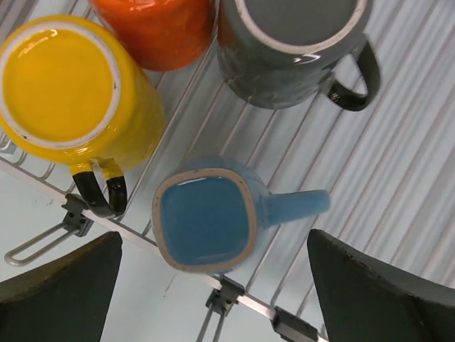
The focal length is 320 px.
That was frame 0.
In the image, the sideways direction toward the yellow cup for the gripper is left.
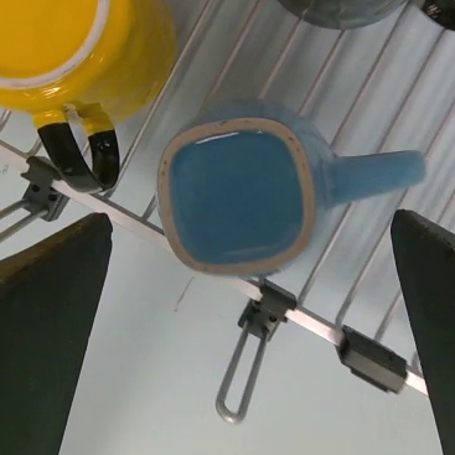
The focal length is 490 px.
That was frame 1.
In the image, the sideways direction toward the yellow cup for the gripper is left.
